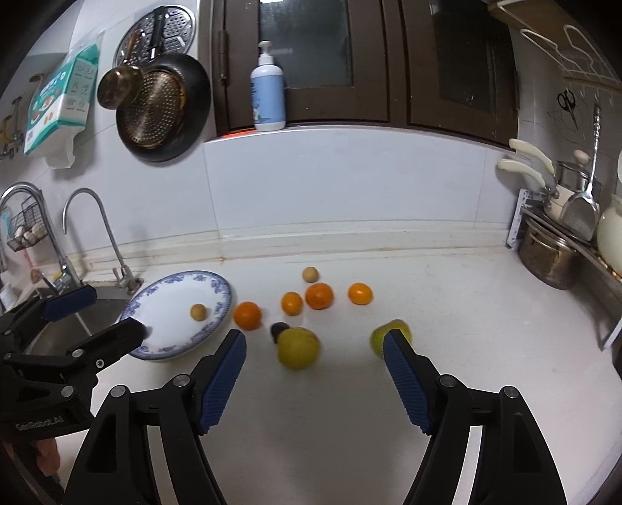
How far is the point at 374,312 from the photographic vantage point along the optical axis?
1.112ft

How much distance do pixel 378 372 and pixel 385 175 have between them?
34.5cm

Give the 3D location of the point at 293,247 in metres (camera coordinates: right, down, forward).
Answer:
(-0.042, -0.038, 0.479)

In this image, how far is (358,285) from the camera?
34.9 cm

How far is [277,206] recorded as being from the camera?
44.7 cm

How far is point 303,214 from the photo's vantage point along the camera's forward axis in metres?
0.458

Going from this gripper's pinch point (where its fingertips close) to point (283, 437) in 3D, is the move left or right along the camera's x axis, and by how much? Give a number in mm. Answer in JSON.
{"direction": "left", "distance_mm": 32}

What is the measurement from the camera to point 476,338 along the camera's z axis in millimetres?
274

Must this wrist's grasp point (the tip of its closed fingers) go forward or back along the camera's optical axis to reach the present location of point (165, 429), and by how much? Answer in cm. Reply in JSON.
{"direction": "back", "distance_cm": 8.2}

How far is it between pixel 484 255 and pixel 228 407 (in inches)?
22.78

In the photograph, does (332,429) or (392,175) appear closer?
(332,429)

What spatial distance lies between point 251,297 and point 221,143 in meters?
0.282

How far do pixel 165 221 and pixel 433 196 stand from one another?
57.6 centimetres

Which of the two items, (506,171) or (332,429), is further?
(506,171)

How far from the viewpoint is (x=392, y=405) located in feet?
0.703

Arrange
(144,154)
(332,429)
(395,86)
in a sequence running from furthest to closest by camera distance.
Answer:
(395,86), (144,154), (332,429)

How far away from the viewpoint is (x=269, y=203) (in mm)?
443

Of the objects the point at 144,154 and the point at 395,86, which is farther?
the point at 395,86

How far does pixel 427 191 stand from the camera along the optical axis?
0.435 m

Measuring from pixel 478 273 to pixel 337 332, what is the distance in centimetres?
32.5

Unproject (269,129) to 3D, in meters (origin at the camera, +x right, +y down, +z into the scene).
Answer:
(-0.081, -0.249, 0.378)

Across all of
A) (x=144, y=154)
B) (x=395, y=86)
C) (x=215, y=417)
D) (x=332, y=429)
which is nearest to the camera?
(x=215, y=417)

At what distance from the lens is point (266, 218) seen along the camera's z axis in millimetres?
459

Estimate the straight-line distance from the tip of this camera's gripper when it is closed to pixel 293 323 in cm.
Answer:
20.6

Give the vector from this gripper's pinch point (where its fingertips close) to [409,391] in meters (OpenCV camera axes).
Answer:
(0.035, 0.011, -0.051)

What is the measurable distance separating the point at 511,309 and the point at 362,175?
1.214ft

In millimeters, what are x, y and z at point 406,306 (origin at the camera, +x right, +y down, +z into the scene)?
(141, 61, 345)
